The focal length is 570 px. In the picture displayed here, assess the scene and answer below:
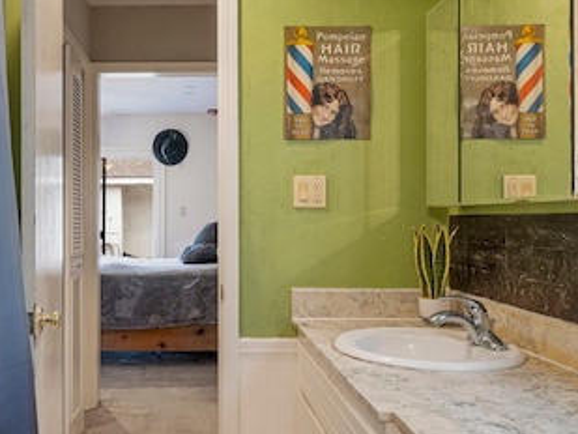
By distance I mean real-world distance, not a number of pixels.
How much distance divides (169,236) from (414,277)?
5757 mm

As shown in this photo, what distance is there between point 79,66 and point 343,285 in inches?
75.6

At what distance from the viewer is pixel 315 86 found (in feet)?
7.10

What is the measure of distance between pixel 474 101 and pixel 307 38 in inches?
25.3

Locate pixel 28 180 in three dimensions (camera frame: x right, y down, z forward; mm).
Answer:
(-642, -90, 1314)

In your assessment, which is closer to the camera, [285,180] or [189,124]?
[285,180]

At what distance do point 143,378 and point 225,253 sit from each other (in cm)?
250

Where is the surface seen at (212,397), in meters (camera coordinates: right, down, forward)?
(-0.53, 1.22, 3.79)

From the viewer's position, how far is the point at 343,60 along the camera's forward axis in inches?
85.9

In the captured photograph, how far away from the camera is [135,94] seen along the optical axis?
6.40 m

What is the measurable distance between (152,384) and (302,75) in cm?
277

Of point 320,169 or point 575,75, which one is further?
point 320,169

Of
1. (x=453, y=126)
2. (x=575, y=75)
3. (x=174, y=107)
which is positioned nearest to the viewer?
(x=575, y=75)

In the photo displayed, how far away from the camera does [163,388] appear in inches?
156

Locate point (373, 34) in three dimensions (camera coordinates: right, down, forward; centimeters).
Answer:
(30, -68, 221)

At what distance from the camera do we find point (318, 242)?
2.18 metres

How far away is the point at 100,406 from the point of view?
136 inches

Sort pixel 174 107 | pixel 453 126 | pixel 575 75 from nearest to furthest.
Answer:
1. pixel 575 75
2. pixel 453 126
3. pixel 174 107

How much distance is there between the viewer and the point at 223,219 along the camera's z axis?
2.11 metres

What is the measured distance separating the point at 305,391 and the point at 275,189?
729 mm

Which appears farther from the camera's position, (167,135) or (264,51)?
(167,135)

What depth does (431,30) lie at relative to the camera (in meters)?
2.18

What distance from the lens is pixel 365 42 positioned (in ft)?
7.23
